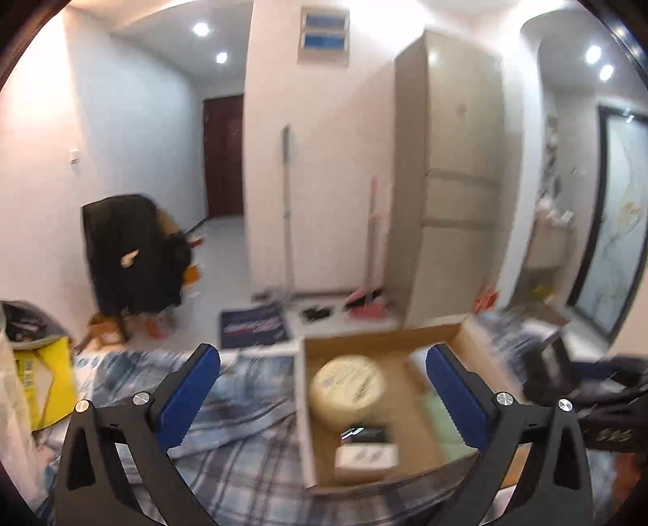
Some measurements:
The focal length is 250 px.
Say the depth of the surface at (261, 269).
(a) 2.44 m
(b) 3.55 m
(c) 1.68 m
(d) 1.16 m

c

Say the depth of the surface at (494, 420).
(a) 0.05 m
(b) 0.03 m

a

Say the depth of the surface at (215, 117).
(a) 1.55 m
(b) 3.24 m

b

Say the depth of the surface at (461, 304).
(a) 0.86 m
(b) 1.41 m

b

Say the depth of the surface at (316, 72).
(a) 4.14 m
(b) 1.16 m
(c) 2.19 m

b

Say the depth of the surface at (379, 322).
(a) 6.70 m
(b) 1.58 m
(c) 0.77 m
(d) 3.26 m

b

